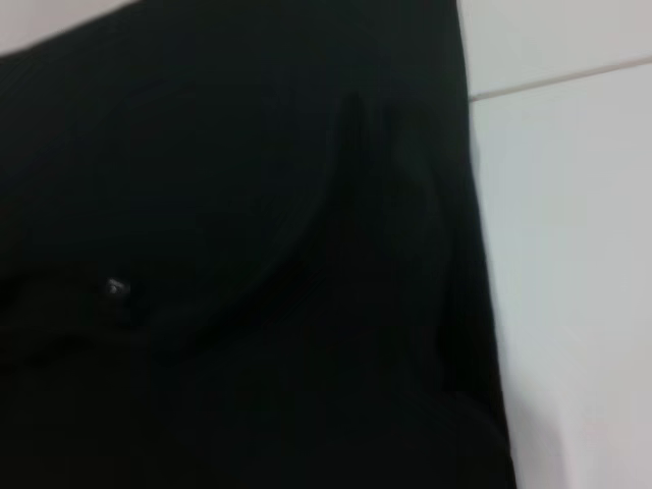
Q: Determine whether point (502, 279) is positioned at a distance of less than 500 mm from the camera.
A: Yes
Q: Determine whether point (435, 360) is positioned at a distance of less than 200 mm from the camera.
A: No
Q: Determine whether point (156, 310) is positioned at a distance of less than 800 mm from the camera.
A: Yes
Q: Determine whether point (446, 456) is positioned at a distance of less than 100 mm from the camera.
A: No
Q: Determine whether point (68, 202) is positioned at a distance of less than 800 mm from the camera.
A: Yes
